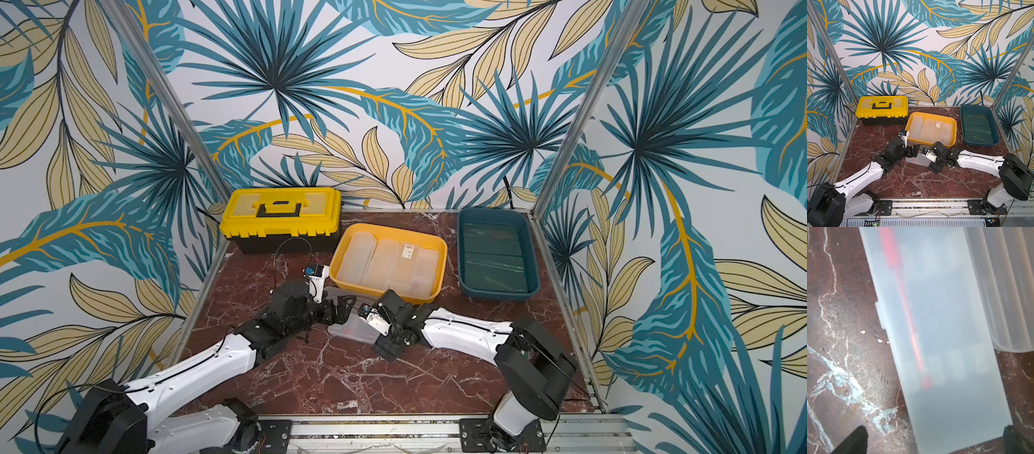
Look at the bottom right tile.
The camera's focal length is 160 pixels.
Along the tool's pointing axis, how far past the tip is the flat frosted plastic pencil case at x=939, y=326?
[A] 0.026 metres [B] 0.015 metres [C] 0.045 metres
C
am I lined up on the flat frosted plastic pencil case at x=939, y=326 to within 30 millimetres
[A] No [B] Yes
A
